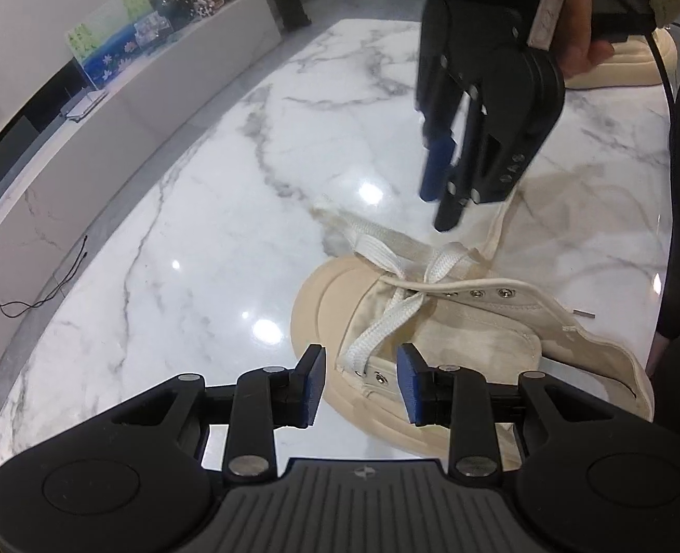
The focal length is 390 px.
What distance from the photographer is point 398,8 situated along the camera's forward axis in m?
1.457

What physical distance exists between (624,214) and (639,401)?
203 mm

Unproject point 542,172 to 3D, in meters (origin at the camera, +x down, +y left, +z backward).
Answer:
(-0.096, -0.188, -0.317)

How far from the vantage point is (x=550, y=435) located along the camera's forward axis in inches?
2.49

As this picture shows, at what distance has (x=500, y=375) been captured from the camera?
0.651 ft

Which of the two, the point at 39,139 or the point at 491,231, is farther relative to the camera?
the point at 39,139

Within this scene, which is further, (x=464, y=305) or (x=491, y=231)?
(x=491, y=231)

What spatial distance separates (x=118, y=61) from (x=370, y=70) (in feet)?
4.189

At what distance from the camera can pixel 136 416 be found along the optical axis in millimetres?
75

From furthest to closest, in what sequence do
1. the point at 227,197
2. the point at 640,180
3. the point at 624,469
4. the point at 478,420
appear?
the point at 227,197, the point at 640,180, the point at 478,420, the point at 624,469

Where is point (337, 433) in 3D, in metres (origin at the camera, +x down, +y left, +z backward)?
(0.109, 0.002, -0.256)

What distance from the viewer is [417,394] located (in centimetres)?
10.6

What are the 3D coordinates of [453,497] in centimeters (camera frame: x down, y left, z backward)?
(3.4, -1.7, -5.0)

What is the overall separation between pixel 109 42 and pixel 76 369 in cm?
138.8

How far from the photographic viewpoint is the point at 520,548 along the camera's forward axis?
3.7 centimetres

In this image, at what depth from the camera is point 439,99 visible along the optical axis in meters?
0.208

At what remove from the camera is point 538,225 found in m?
0.293

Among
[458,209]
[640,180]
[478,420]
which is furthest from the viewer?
[640,180]

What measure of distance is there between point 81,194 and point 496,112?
140.9 cm

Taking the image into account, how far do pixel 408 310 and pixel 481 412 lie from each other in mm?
122

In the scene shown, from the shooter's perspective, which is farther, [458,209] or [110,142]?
[110,142]

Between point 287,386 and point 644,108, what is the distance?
0.490 m

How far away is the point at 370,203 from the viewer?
1.158 feet
